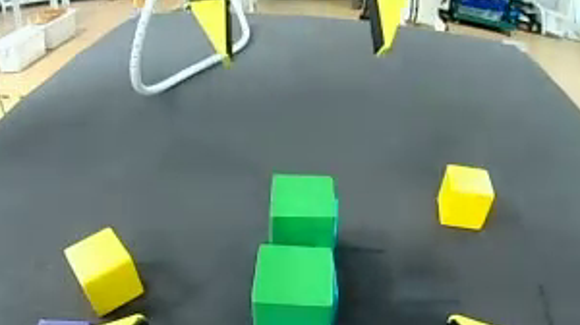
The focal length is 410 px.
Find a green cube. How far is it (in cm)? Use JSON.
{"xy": [292, 281], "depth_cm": 15.1}
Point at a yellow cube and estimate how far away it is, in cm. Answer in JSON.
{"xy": [99, 260], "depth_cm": 18.5}
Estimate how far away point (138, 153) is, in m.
0.310
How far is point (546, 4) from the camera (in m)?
3.838
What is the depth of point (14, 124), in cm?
33.9
